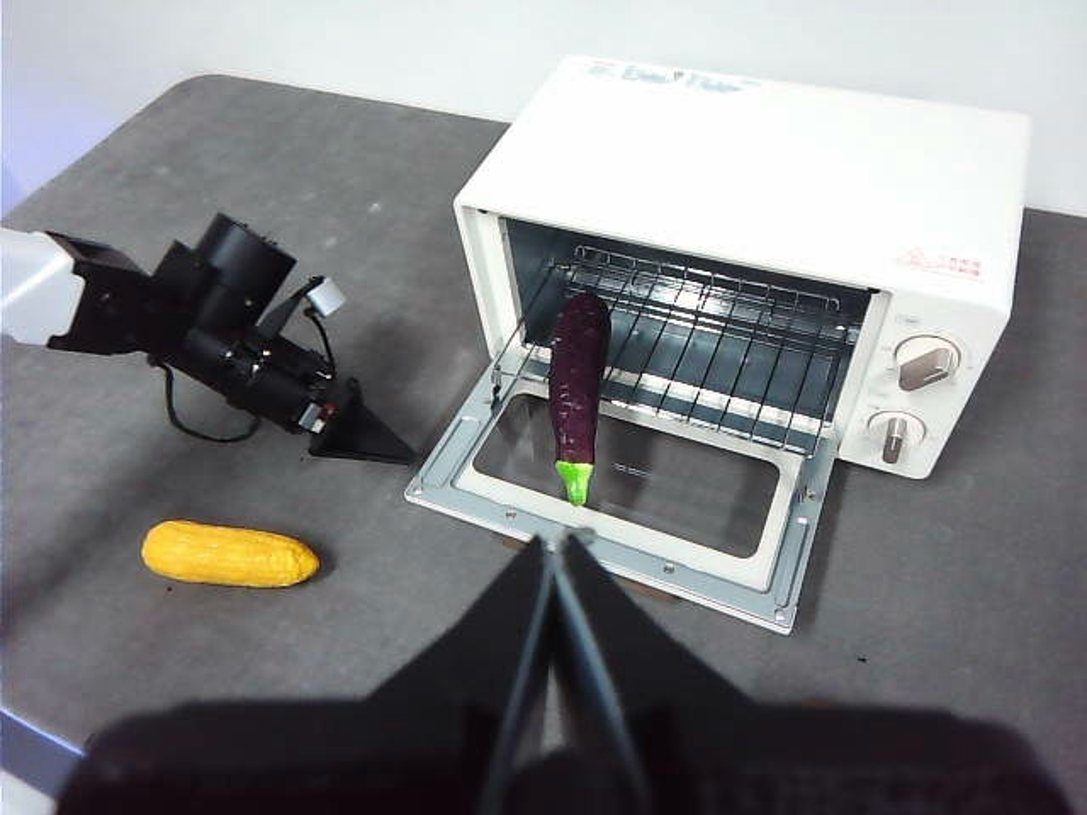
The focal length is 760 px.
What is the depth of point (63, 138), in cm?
127.7
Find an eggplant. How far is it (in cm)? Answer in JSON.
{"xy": [578, 387], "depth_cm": 55.7}
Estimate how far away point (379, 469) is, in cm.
64.2
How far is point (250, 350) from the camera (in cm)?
54.0
